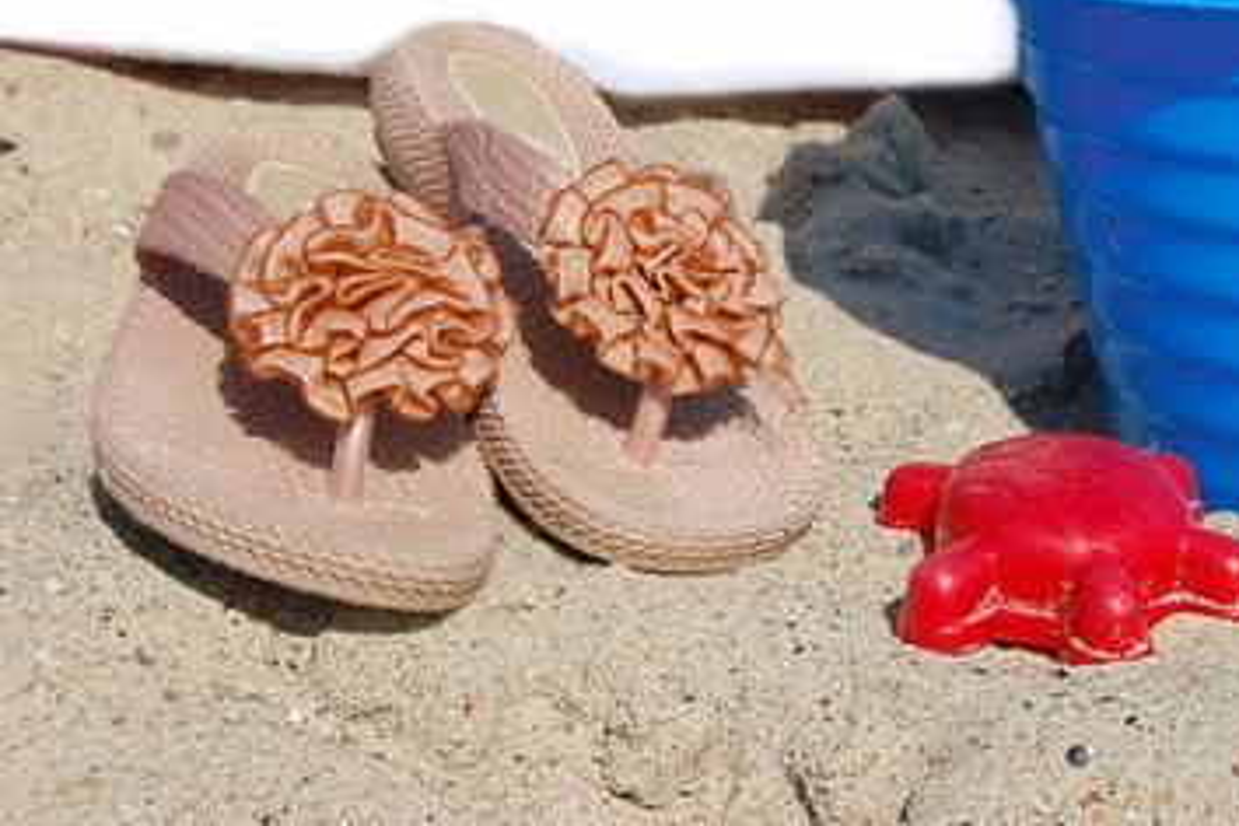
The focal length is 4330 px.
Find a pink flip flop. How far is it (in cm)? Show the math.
Pixel: (610, 313)
Opposite edges: (442, 26), (750, 558)
Size in pixels = √((750 - 442)² + (558 - 26)²) = 615 px
Actual size ≈ 15.8 cm
Distance from the camera = focal length · actual size / size in pixels = 4330 · 15.8 / 615 = 111.2 cm
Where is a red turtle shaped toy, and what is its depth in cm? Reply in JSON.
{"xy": [1062, 551], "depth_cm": 104.9}
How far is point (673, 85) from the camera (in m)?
1.356
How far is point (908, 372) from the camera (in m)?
1.226
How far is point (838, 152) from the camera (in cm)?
134.2
